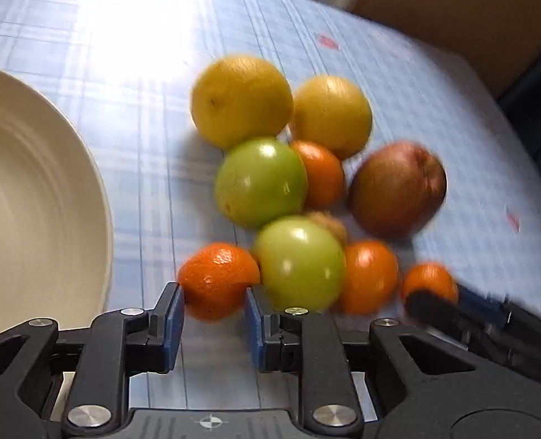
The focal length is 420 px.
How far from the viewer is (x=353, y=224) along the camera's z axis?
0.871 feet

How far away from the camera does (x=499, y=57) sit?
0.63m

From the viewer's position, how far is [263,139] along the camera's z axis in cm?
20.3

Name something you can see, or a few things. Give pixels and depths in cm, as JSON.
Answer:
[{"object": "green apple", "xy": [298, 264], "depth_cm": 17.4}, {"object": "worktop", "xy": [109, 2], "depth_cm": 27.3}, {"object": "small mandarin", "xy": [218, 280], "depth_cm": 14.8}]

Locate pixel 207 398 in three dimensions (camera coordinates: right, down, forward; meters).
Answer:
(-0.025, 0.077, 0.167)

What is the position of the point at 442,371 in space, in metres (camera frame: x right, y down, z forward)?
(0.039, 0.034, 0.084)

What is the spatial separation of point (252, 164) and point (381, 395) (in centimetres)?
13.0

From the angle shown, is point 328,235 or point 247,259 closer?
point 247,259

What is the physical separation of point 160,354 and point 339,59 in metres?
0.36

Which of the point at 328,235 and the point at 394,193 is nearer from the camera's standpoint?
the point at 328,235

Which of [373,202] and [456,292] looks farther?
[373,202]

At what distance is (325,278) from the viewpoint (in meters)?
0.18

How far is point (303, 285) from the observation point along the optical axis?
17.5 cm

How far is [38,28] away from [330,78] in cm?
19.6

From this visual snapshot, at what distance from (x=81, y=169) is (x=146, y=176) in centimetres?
4.9

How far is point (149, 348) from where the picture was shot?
0.10 m

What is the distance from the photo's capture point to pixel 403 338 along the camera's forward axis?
0.09m

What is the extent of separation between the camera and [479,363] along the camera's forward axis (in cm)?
7.8
